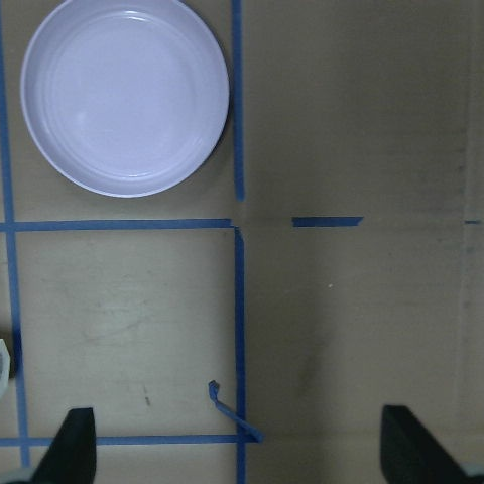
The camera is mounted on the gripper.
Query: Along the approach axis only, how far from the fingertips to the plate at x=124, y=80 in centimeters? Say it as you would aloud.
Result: Thirty-three centimetres.
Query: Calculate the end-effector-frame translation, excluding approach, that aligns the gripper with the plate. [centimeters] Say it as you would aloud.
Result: Left: nine centimetres; up: nineteen centimetres.
